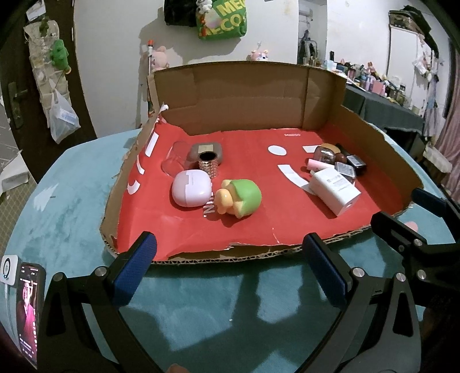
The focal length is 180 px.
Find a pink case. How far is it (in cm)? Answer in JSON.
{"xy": [191, 190], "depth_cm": 18.8}
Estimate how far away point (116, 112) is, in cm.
115.1
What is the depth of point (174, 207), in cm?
19.4
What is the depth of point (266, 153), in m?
0.28
